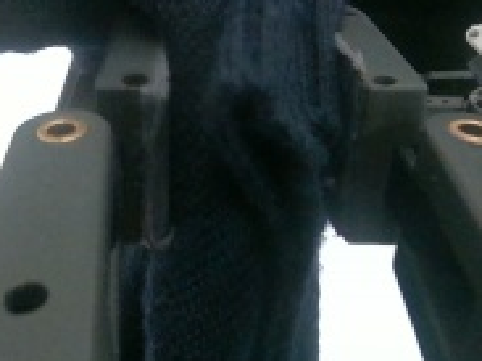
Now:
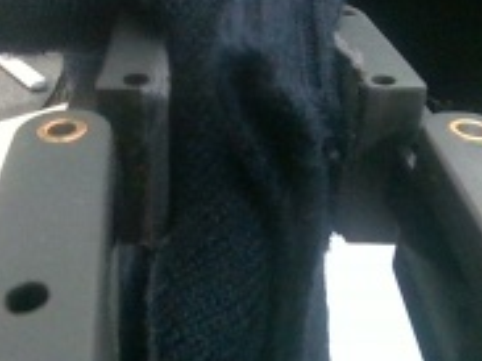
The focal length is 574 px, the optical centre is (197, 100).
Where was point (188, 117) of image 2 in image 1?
moved
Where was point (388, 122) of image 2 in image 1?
on the gripper
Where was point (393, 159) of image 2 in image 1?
on the gripper
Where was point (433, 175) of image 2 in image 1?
on the gripper
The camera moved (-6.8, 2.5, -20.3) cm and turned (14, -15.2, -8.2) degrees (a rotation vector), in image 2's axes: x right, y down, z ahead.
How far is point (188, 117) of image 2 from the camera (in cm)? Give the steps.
In image 1: it moved, so can't triangulate
Depth ≈ 9.3 cm
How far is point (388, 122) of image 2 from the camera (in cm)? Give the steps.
In image 1: it moves with the camera, so can't triangulate
Depth ≈ 8.8 cm
